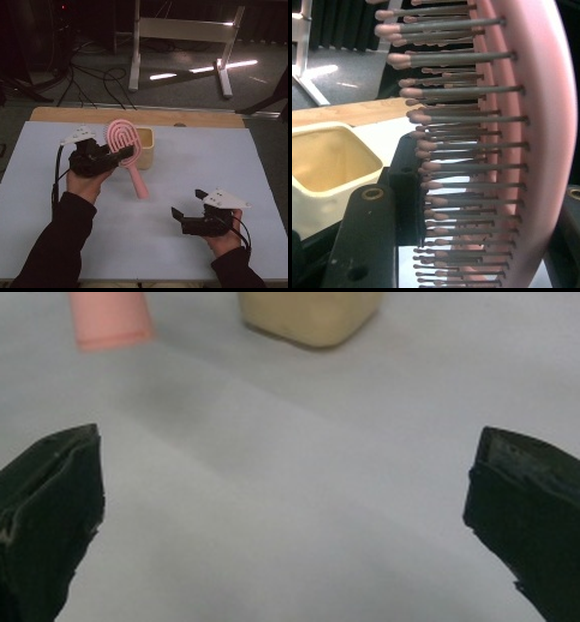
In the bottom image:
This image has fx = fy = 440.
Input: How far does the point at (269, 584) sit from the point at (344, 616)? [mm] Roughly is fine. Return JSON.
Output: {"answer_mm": 31}
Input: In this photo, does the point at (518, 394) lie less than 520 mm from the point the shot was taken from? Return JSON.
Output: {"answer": true}
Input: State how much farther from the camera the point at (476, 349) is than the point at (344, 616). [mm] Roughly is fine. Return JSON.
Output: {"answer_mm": 111}
